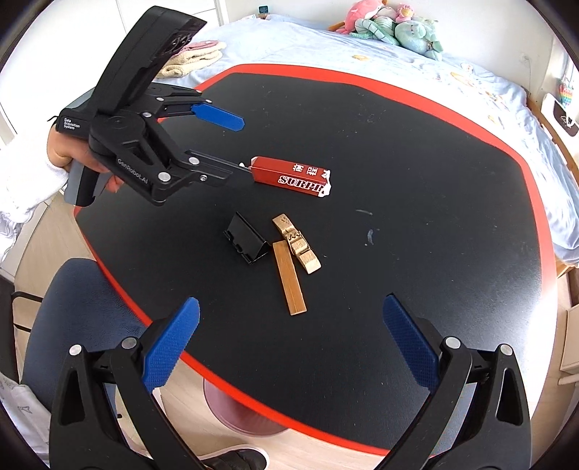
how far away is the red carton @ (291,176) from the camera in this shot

0.204m

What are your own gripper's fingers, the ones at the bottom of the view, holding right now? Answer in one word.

Nothing

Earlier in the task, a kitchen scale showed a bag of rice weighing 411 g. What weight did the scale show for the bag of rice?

The scale showed 411 g for the bag of rice.

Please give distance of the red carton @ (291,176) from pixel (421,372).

0.185m

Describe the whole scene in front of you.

You are looking down at a black table with a red edge, which has a red packet, a small black clip and two small wooden pieces on it. On the left, a person's hand holds a black hand-held gripper near the red packet. Behind the table is a bed with light blue bedding and soft toys.

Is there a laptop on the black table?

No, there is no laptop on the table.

